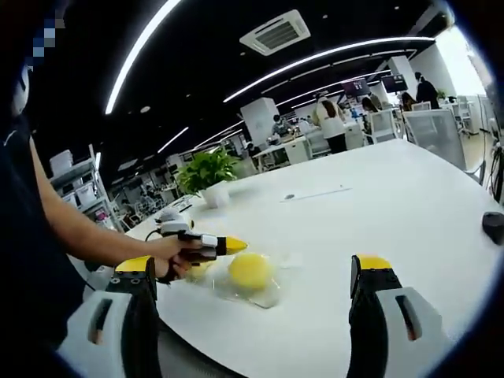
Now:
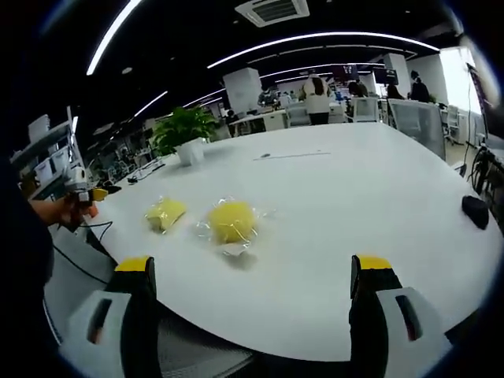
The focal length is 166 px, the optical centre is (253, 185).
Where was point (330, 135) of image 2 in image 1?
[351, 164]
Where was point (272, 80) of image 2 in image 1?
[289, 106]
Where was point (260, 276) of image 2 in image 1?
[285, 323]
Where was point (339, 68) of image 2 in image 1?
[350, 85]
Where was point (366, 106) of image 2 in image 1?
[382, 120]
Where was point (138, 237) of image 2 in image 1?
hidden
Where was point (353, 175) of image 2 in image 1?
[376, 211]
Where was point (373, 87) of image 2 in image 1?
[385, 97]
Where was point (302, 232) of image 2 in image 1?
[325, 281]
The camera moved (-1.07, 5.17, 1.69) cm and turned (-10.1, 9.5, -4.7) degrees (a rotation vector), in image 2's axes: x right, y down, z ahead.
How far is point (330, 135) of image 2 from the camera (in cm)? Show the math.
Same point in image 1: (351, 164)
Lens distortion: too large to triangulate
Depth by eye ~ 73.3 cm
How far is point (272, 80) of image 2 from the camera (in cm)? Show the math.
Same point in image 1: (289, 106)
Lens distortion: too large to triangulate
Depth by eye ~ 571.4 cm
